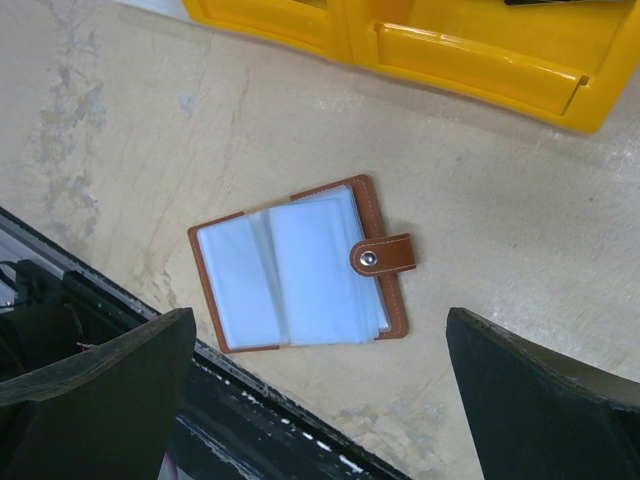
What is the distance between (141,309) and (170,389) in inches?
11.74

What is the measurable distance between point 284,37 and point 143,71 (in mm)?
162

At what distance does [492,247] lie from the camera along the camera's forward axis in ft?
0.78

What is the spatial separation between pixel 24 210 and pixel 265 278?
1.072ft

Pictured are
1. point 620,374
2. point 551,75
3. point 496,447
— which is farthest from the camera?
point 620,374

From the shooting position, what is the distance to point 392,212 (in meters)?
0.27

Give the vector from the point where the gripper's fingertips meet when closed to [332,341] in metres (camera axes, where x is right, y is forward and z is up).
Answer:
(0.009, 0.139, -0.039)

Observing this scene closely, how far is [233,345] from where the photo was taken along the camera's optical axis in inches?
13.12

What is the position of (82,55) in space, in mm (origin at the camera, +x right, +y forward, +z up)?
(-209, 383, 162)

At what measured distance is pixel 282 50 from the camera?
0.29 metres

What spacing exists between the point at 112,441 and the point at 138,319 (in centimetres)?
33.0

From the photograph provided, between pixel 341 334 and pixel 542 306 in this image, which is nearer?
pixel 542 306

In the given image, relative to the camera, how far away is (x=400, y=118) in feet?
0.83

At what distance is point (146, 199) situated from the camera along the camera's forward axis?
1.214 ft

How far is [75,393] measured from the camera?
0.254 feet

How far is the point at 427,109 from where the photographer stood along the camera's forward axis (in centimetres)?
24.6

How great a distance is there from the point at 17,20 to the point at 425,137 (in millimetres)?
423

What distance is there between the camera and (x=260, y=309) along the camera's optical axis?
0.32 m

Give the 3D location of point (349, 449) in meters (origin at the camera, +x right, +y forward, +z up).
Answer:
(0.021, 0.306, -0.149)

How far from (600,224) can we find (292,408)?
23.8cm

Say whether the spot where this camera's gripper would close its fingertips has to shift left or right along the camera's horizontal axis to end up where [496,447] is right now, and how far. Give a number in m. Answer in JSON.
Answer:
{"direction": "right", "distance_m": 0.044}

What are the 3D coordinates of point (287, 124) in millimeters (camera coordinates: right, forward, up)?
(-22, 292, 77)

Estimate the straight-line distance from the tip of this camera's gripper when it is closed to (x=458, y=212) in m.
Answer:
0.13

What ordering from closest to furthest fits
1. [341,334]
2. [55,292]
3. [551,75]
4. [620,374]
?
[551,75] → [620,374] → [341,334] → [55,292]

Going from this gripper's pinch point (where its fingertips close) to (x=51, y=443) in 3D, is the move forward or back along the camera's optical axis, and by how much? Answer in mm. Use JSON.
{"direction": "back", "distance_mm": 77}

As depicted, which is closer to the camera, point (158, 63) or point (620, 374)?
point (620, 374)
